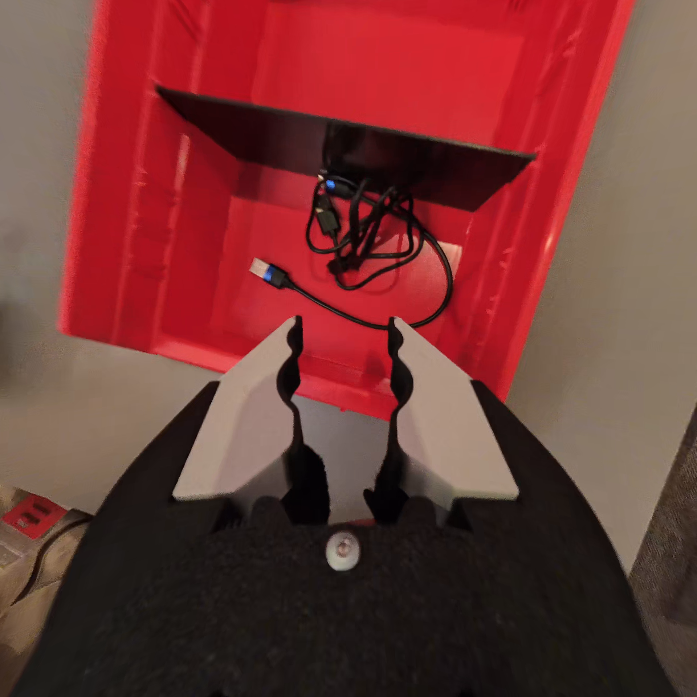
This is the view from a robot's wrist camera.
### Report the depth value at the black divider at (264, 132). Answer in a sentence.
In this image, the depth of the black divider at (264, 132) is roughly 17.3 cm.

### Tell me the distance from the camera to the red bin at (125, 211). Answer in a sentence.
The image puts the red bin at (125, 211) at a depth of 16.0 cm.

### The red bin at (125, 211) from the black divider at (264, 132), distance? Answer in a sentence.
Measured in 3D, the distance from the red bin at (125, 211) to the black divider at (264, 132) is 9.1 cm.

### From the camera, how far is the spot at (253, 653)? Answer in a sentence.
By my estimate, the spot at (253, 653) is 3.9 cm from the camera.

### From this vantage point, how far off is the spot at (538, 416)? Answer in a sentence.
The range from the camera to the spot at (538, 416) is 21.8 cm.

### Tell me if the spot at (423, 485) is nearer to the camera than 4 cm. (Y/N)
N

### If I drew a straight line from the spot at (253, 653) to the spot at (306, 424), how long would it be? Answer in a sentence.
The straight-line distance between the spot at (253, 653) and the spot at (306, 424) is 20.6 cm.

